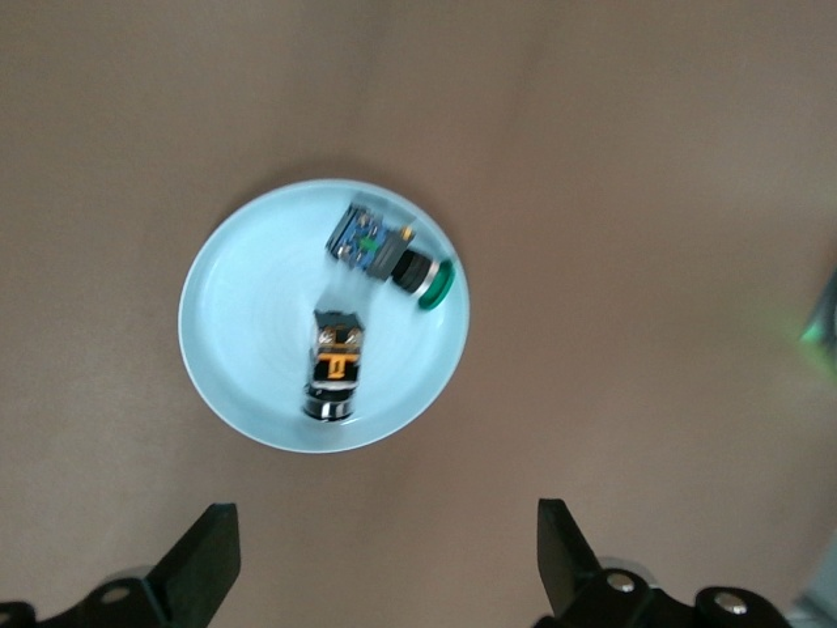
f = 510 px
Q1. how much to move the arm left or right and up or down so it lines up with the light blue plate at column 263, row 271
Answer in centimetres. Answer in a sentence.
A1. The planar move that aligns the end effector with the light blue plate at column 263, row 271 is 9.0 cm left and 7.9 cm up.

Q2. how far forward along the gripper's pointing direction is the light blue plate at column 263, row 271 relative to the finger tips
Answer in centimetres. Answer in a sentence.
A2. The approach-axis offset between the TCP and the light blue plate at column 263, row 271 is 16.0 cm.

